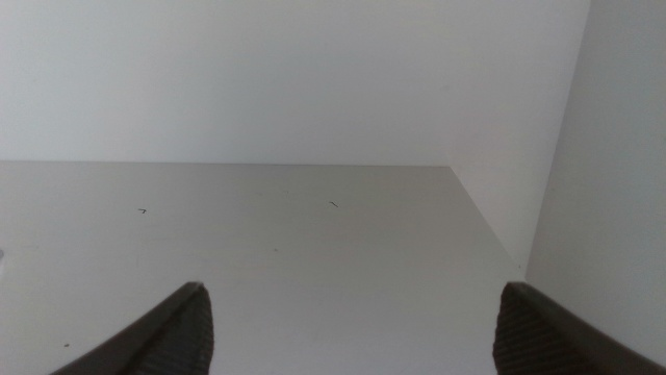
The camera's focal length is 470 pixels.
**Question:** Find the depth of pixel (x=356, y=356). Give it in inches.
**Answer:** 13.4

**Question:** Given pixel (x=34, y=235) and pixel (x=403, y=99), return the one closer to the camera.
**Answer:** pixel (x=34, y=235)

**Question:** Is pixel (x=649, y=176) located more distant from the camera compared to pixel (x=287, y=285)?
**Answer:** yes

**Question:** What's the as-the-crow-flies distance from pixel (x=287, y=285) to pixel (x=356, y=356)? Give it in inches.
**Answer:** 3.9

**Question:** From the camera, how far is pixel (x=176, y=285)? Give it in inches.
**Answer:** 16.0

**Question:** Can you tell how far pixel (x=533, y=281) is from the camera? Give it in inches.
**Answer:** 28.1

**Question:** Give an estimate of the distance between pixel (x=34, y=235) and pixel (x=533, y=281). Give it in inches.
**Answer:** 25.9

